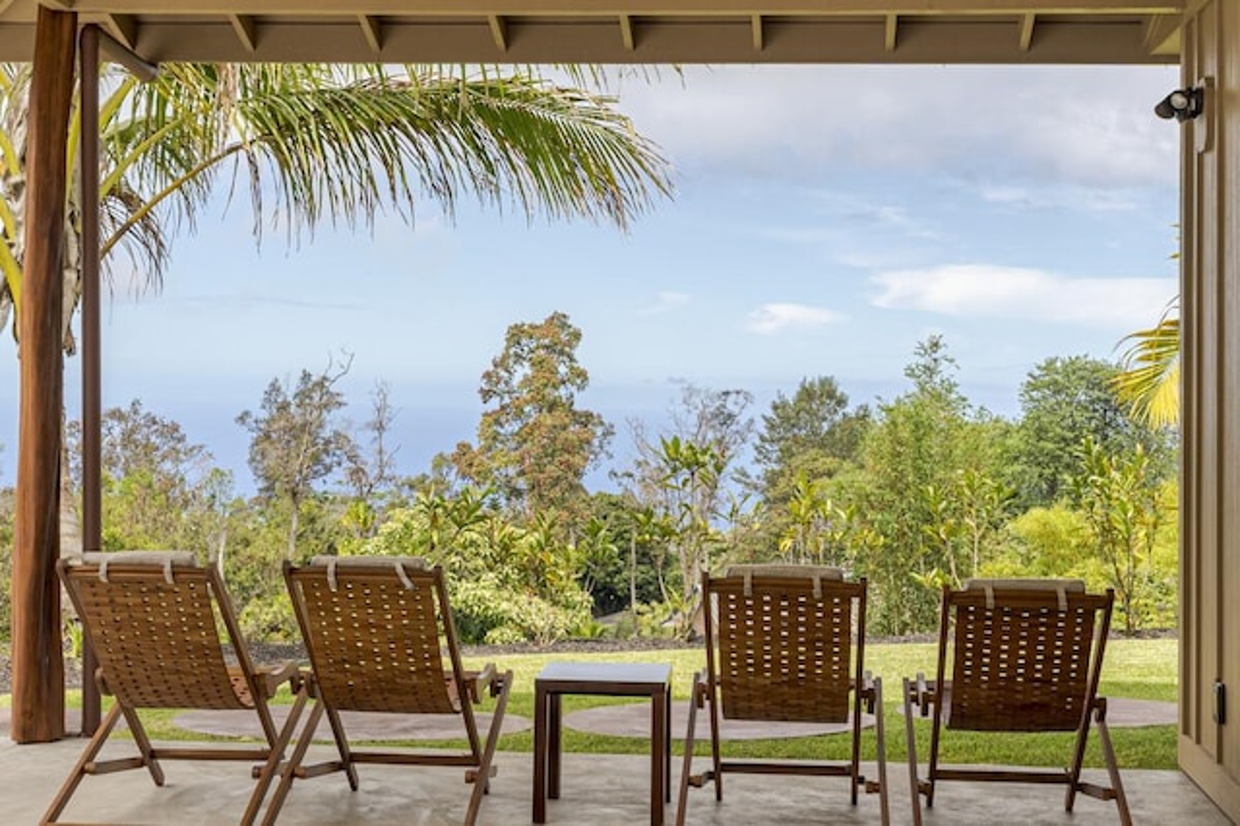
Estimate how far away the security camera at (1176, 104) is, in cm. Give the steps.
Opposite edges: (1153, 110), (1204, 101)
True size ≈ 20.6 cm
Size in the image = √((1204 − 1153)² + (110 − 101)²) = 52 px
Focal length ≈ 1450 px
Distance = focal length × true size ÷ size in the image = 1450 × 20.6 ÷ 52 = 574.4 cm
